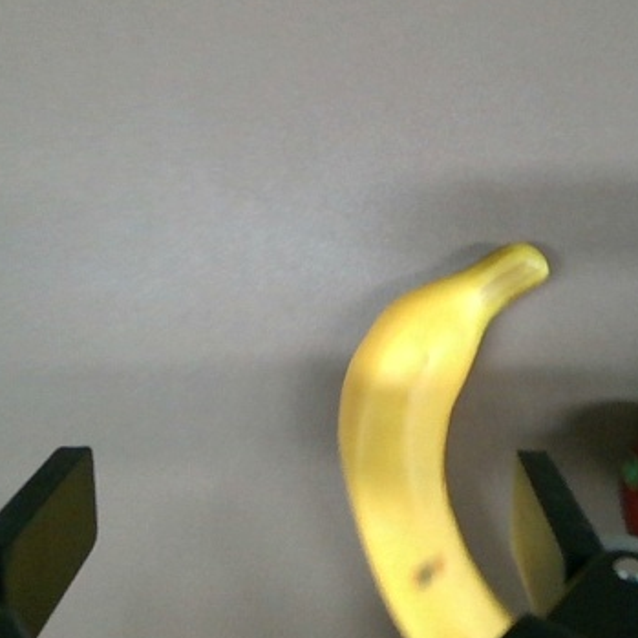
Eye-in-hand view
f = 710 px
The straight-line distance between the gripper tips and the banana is 7.2 centimeters.
